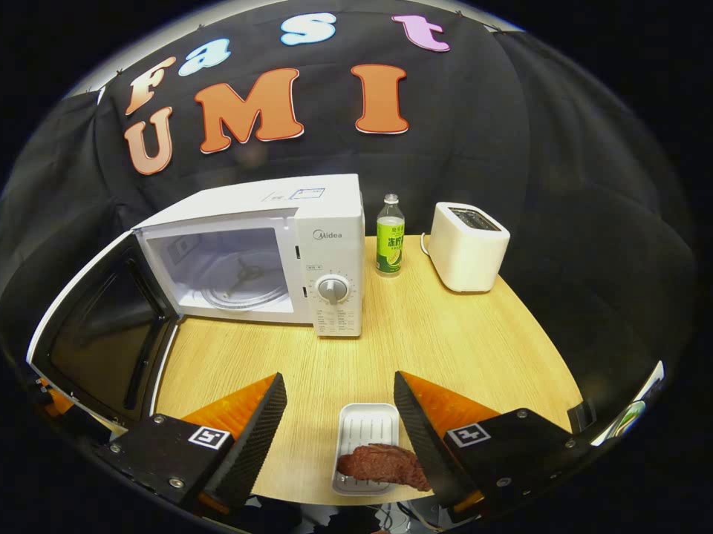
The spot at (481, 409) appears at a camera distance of 83mm.
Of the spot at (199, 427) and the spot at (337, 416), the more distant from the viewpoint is the spot at (337, 416).
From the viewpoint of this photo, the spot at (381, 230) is 520mm away.
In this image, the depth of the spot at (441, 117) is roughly 578mm.
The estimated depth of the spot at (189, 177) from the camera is 609mm.
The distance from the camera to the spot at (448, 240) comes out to 497mm.
